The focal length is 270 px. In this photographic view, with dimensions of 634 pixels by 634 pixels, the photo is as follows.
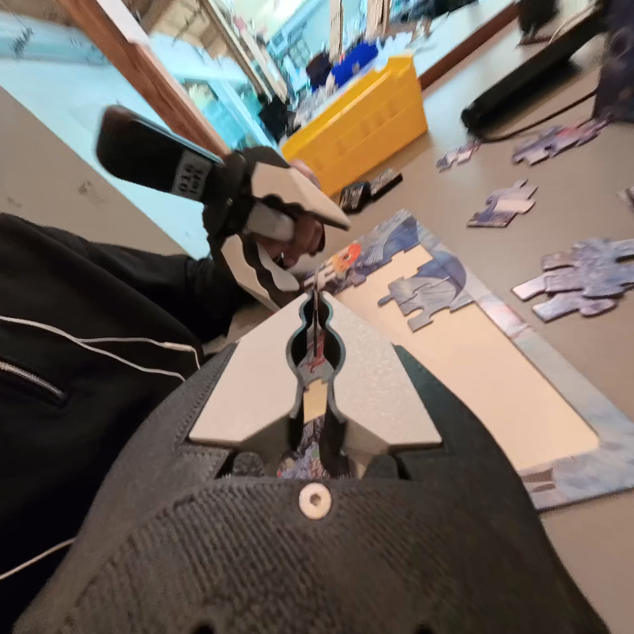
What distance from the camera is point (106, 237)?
3.36m

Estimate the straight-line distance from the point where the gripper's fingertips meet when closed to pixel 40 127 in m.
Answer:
4.34

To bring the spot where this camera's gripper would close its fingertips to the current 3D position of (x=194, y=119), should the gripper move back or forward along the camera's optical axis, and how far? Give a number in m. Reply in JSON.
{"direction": "forward", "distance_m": 1.410}

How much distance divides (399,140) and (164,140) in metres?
0.40

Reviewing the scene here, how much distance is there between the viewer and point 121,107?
0.568ft

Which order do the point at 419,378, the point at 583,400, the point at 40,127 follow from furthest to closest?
the point at 40,127 > the point at 583,400 > the point at 419,378

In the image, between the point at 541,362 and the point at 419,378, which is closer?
the point at 419,378

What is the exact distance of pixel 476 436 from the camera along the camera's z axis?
2.58 inches

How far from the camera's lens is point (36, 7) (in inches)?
121.79

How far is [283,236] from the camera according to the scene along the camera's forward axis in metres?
0.24

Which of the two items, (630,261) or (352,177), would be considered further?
(352,177)

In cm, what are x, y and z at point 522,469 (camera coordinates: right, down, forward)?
(9.5, 7.0, 12.2)

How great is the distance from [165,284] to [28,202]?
414.3 cm

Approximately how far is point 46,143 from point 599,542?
4.47m

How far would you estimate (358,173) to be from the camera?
0.49 metres

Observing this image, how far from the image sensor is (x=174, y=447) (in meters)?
0.06

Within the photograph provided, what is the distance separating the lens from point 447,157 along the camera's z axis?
1.130 ft

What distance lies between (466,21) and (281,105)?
3.39 meters

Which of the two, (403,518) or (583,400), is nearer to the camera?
(403,518)

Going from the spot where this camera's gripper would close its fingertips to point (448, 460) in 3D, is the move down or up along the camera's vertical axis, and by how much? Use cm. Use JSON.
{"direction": "down", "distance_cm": 4.7}

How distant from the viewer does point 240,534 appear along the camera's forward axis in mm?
45

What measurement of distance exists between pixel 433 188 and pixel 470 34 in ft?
1.74

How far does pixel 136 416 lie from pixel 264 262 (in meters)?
0.22

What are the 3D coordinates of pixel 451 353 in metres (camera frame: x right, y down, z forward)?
(0.090, 0.024, 0.178)

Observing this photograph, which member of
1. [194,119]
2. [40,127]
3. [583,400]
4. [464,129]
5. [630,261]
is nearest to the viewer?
[583,400]

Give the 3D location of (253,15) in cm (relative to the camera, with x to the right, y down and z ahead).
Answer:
(-115.3, -546.4, 482.3)

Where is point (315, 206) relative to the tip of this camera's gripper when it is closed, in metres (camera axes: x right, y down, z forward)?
(-0.001, -0.055, 0.015)
